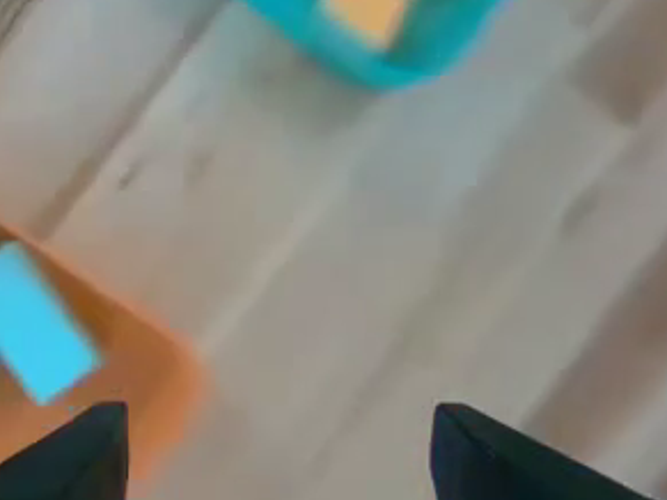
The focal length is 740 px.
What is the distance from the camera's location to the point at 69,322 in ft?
0.92

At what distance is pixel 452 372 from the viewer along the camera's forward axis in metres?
0.35

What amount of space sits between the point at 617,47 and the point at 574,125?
0.04m

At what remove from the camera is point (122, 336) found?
1.037ft

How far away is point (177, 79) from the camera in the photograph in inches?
12.71

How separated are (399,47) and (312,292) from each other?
11.5 centimetres

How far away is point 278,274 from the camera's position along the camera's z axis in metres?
0.33

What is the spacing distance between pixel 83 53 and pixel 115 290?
102mm

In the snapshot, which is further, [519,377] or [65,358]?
[519,377]

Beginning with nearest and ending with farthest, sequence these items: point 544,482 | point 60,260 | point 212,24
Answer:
1. point 544,482
2. point 60,260
3. point 212,24

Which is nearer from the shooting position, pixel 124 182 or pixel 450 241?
pixel 124 182

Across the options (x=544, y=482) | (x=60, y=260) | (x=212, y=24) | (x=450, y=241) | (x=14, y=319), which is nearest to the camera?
(x=544, y=482)

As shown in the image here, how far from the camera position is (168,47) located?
32.2cm

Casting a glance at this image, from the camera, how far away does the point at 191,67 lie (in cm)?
32.4

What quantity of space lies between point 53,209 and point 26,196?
0.01m

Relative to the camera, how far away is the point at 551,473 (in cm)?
8.5

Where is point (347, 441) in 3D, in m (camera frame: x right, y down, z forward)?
(0.006, 0.087, 0.337)

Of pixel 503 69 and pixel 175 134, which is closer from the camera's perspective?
pixel 175 134

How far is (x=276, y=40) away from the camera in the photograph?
0.33 meters

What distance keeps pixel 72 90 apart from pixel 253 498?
0.20 m

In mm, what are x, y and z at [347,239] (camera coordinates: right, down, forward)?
(5, -4, 338)

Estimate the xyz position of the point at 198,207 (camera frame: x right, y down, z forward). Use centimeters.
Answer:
(-6.0, -1.9, 32.4)

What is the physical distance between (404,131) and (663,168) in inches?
4.84
